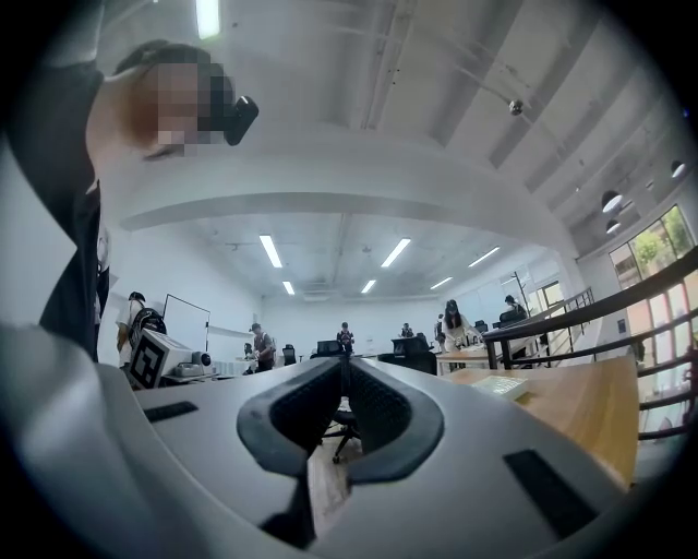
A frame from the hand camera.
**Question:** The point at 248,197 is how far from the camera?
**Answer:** Depth: 111.4 cm.

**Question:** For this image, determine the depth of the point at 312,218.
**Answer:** Roughly 324.7 cm from the viewpoint.

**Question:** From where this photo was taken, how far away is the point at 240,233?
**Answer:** About 323.7 cm.

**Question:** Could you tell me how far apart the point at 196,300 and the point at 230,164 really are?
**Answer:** My estimate is 317.6 cm.

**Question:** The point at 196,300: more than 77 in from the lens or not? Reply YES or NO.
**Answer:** YES

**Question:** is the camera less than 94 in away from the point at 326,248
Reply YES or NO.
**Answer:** NO

